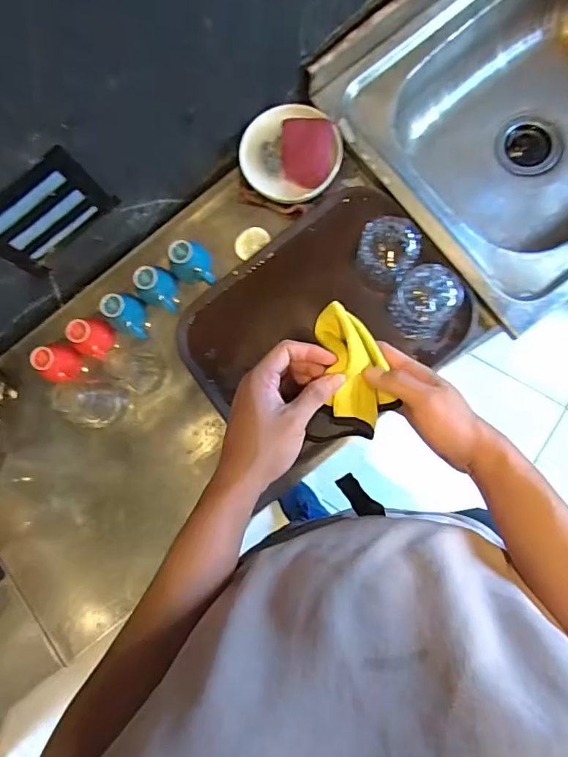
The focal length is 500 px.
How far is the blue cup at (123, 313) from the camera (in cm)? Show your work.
Edges: (99, 302), (148, 324)
Physical size ≈ 8.2 cm
Size in the image = √((148 - 99)² + (324 - 302)²) = 54 px
Distance = focal length × physical size / size in the image = 500 × 8.2 / 54 = 75.9 cm
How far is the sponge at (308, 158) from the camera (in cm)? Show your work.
Edges: (311, 118), (311, 190)
Physical size ≈ 10.7 cm
Size in the image = 190 - 118 = 72 px
Distance = focal length × physical size / size in the image = 500 × 10.7 / 72 = 74.3 cm
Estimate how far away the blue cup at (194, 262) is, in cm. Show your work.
Edges: (168, 262), (212, 262)
Physical size ≈ 6.8 cm
Size in the image = 212 - 168 = 44 px
Distance = focal length × physical size / size in the image = 500 × 6.8 / 44 = 77.3 cm
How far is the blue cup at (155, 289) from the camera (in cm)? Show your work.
Edges: (133, 285), (177, 285)
Physical size ≈ 6.8 cm
Size in the image = 177 - 133 = 44 px
Distance = focal length × physical size / size in the image = 500 × 6.8 / 44 = 77.3 cm
